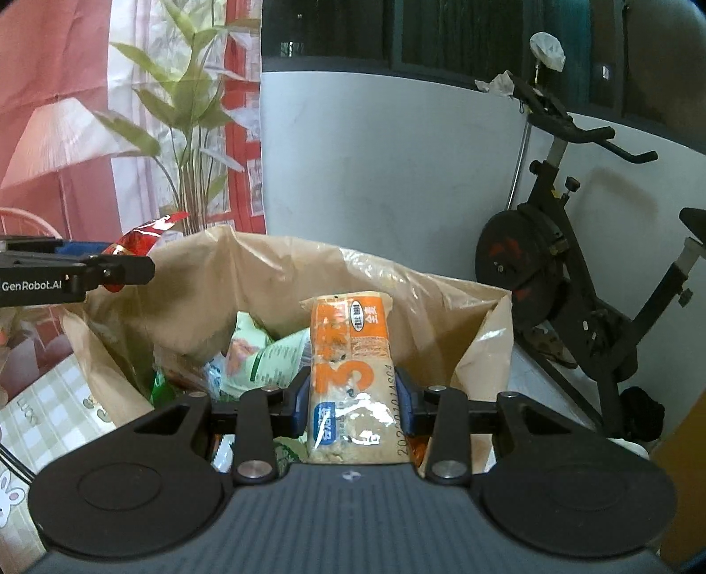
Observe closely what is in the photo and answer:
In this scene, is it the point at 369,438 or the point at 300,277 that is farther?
the point at 300,277

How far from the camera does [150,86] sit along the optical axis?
0.452 meters

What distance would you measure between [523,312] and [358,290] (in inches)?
43.85

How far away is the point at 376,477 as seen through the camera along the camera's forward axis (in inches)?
2.16

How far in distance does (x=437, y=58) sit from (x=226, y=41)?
965 mm

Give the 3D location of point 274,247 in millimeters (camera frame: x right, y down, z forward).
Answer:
(-75, -38, 310)

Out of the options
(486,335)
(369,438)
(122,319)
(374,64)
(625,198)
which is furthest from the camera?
(374,64)

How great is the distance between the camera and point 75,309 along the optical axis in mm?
183

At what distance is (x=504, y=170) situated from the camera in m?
1.311

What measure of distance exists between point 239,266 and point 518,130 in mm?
1432

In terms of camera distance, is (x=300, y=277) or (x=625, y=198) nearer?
(x=300, y=277)

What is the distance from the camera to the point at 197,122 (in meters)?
0.579

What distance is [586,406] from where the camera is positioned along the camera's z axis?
93.5 cm

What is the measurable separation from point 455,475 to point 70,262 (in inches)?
7.23

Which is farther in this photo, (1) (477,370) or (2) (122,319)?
(2) (122,319)

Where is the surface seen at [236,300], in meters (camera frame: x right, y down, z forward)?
(-0.132, 0.015, 0.361)

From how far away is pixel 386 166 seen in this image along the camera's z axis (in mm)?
1160

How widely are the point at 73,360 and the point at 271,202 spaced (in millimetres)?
811

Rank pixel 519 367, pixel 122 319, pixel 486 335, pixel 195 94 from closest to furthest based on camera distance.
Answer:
pixel 486 335
pixel 122 319
pixel 195 94
pixel 519 367

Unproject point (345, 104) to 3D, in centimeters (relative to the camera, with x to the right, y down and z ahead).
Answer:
(-2.4, -62.2, 100.9)

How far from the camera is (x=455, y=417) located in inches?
3.03

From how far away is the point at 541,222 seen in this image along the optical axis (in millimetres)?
1003
